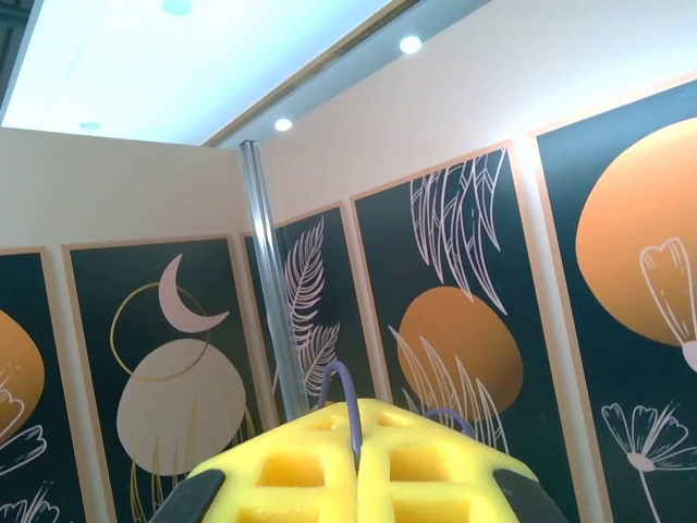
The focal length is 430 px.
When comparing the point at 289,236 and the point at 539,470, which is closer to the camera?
the point at 539,470

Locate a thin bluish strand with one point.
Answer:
(351, 412)

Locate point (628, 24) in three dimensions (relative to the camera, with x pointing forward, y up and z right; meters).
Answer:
(0.500, 0.283, 0.329)

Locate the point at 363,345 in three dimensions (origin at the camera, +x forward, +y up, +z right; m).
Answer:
(0.859, -0.159, 0.030)

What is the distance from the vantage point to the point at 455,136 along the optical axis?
0.669 metres

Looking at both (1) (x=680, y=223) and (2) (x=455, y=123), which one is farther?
(2) (x=455, y=123)

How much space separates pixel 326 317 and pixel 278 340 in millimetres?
149

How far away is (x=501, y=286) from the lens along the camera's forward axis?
0.646 meters

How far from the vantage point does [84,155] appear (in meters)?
0.789

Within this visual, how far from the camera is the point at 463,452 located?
68 mm

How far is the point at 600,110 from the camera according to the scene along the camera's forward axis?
53.0 centimetres

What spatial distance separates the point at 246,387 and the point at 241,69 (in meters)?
0.657

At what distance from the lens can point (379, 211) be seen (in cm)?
79.1

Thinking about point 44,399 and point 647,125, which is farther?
point 44,399

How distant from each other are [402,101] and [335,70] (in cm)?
15.8

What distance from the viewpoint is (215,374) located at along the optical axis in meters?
0.891

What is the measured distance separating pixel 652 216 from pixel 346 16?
0.555 meters

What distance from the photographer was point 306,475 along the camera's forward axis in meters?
0.072
